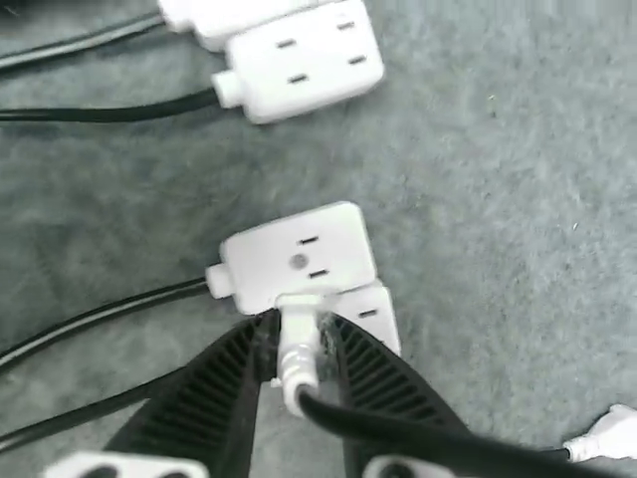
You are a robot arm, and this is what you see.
d_depth(the point at column 508, row 168, the white two-prong plug located at column 296, row 359) ... 3 inches
Euclidean the white two-prong plug located at column 296, row 359–the white outlet socket located at column 298, row 254 ... 2 inches
camera-to-white outlet socket located at column 298, row 254 distance ... 6 inches
nearer item, the point at column 524, row 81 vs the point at column 95, row 424 ... the point at column 95, row 424
3D distance between the point at column 95, row 424 and the point at column 524, row 81 ... 8 inches
closest between the point at column 230, row 263 and the point at column 234, row 393 ... the point at column 234, row 393
the point at column 159, row 307 depth estimate ... 6 inches
the point at column 44, row 284 depth ... 6 inches
